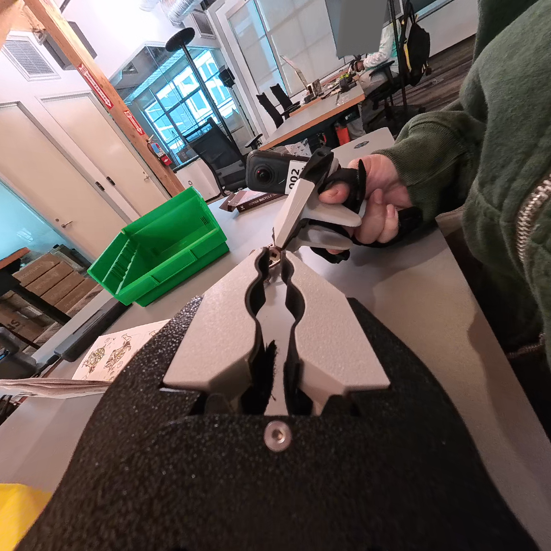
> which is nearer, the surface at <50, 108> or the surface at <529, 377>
Pretty sure it's the surface at <529, 377>.
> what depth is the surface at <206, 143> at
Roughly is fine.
Looks like 2.1 m.
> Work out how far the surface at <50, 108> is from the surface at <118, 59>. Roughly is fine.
Looks like 1.3 m.
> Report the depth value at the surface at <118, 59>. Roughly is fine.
3.8 m, roughly.
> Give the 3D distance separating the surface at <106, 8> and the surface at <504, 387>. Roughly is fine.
I'd say 5.8 m.
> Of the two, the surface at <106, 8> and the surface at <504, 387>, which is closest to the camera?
The surface at <504, 387>, it seems.
